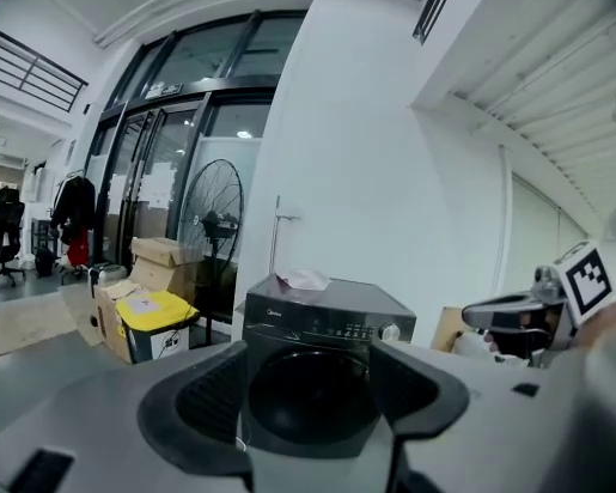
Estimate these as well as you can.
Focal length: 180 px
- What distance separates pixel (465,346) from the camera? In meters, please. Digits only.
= 1.1
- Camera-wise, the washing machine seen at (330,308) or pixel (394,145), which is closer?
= washing machine seen at (330,308)
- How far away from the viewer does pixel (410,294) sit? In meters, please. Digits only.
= 1.3
